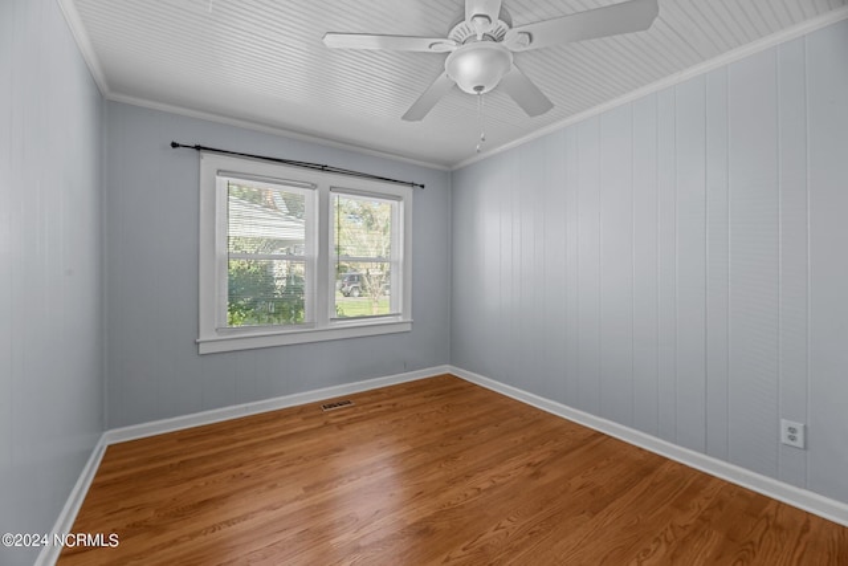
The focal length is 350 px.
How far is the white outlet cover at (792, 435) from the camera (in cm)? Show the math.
Edge pixels: (793, 420), (793, 447)
Real size ~ 14.3 cm
Size in the image = 447 - 420 = 27 px
Depth = focal length * real size / size in the image = 350 * 14.3 / 27 = 185.4 cm
